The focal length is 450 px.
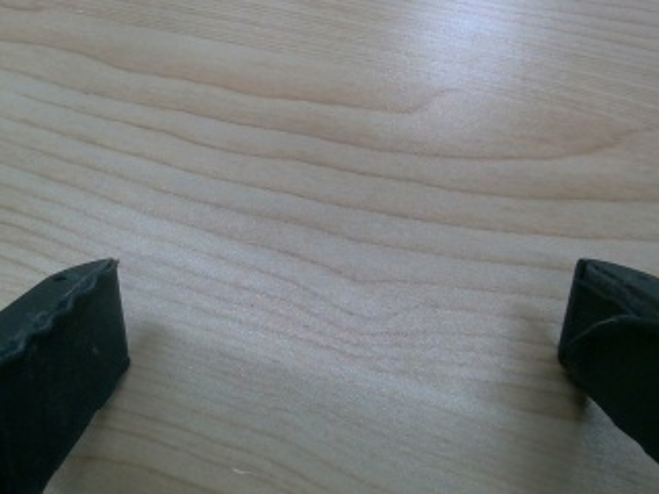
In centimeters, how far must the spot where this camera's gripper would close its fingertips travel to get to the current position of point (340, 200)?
1.8

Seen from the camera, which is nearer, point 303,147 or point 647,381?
point 647,381

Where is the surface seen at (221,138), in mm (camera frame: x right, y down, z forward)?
(-30, -30, 122)

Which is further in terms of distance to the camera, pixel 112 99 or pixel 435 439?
pixel 112 99

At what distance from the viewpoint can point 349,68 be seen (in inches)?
5.34

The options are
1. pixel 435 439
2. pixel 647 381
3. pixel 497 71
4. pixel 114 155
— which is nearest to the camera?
pixel 647 381

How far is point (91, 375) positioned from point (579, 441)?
0.092m

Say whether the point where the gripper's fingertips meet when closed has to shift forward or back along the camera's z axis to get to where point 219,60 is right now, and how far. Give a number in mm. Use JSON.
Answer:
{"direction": "forward", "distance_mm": 23}

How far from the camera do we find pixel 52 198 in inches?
4.36

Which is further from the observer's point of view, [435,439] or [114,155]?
[114,155]

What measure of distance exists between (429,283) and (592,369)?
0.036m

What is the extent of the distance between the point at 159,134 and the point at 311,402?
8.2 cm

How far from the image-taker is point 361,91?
5.19 inches

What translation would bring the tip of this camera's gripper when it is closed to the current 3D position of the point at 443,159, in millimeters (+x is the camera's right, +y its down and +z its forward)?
(28, -30, 9)

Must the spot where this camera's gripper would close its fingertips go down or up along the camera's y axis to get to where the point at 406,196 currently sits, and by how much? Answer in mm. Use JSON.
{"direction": "up", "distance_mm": 19}

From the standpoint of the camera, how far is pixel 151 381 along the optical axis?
92 mm

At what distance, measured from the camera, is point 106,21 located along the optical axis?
0.141m

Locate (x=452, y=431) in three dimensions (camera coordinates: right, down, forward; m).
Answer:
(0.024, 0.037, 0.091)

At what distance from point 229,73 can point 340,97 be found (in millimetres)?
35

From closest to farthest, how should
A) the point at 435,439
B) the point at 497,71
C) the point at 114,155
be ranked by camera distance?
the point at 435,439, the point at 114,155, the point at 497,71

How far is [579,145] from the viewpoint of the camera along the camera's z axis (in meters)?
0.126

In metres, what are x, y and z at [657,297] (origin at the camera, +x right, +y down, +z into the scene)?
(0.050, 0.008, 0.071)

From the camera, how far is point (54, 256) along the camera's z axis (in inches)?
4.08

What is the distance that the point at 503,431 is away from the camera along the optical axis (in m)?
0.092

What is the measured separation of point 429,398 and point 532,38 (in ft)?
0.390

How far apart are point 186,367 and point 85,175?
0.195 ft

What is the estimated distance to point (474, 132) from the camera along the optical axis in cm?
12.7
